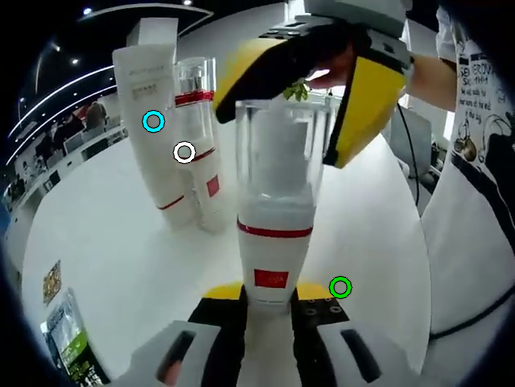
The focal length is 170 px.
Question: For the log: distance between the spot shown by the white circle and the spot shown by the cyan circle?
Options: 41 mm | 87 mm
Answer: 41 mm

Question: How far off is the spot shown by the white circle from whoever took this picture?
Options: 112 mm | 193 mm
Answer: 112 mm

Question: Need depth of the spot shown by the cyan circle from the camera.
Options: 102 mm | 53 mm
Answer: 102 mm

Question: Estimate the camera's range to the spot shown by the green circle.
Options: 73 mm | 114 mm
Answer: 114 mm

